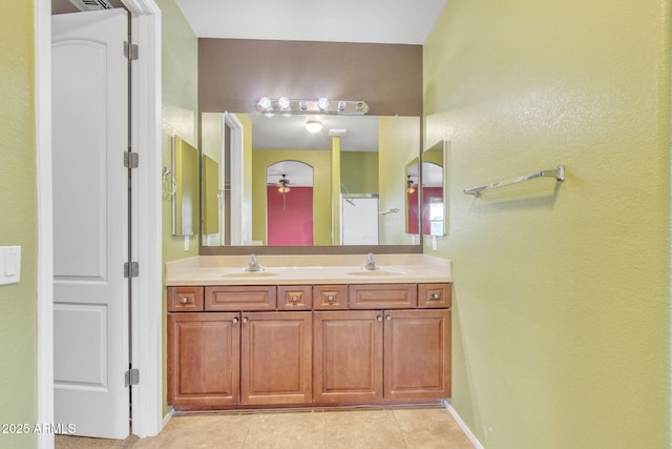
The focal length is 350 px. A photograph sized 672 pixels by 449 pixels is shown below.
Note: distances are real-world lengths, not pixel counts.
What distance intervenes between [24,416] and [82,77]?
1644 millimetres

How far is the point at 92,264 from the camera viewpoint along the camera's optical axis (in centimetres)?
184

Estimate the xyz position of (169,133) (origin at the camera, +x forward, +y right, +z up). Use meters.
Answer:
(2.08, -1.00, 0.55)

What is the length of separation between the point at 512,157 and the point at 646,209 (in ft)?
2.11

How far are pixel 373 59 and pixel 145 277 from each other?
2.17 metres

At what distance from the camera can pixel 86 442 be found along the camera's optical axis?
1.82 metres

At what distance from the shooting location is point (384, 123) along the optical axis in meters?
2.68

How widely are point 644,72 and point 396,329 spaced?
66.5 inches

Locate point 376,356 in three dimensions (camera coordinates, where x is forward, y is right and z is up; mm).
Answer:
(2127, 249, -814)

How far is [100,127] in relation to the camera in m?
1.84

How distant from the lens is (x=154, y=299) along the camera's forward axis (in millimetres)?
1904

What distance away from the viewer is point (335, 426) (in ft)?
6.59

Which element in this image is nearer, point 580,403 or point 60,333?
point 580,403

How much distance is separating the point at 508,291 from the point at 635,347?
23.7 inches

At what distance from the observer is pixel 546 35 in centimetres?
124

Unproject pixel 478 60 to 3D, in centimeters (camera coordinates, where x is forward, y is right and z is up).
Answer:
(175, 72, 83)

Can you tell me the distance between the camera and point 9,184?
97 cm

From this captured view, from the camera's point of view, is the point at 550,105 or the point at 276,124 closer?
the point at 550,105

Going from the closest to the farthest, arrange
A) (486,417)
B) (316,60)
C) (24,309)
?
(24,309)
(486,417)
(316,60)

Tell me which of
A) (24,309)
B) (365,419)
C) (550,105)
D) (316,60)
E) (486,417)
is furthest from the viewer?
(316,60)

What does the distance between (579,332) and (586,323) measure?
5 cm

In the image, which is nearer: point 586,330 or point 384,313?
point 586,330

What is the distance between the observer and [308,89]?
263cm
